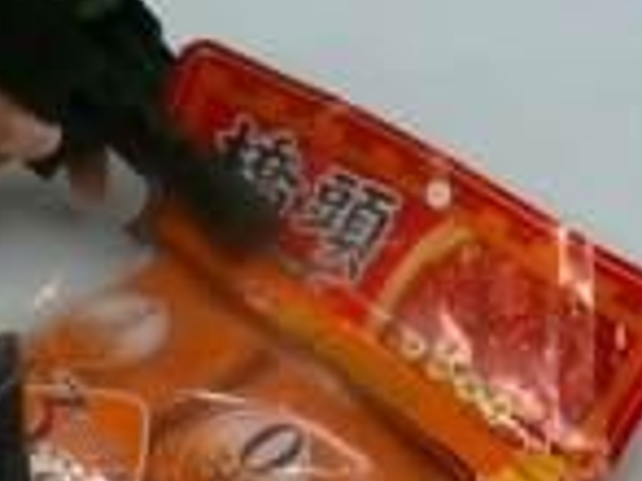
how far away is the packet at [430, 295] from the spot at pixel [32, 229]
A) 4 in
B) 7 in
B
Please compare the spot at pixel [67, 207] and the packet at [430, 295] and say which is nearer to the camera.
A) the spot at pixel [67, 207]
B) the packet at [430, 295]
B
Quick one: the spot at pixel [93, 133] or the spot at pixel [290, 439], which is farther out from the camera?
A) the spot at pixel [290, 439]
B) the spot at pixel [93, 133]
B
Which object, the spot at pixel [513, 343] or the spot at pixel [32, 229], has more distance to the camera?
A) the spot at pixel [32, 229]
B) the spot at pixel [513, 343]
A
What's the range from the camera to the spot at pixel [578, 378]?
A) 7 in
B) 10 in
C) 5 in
B
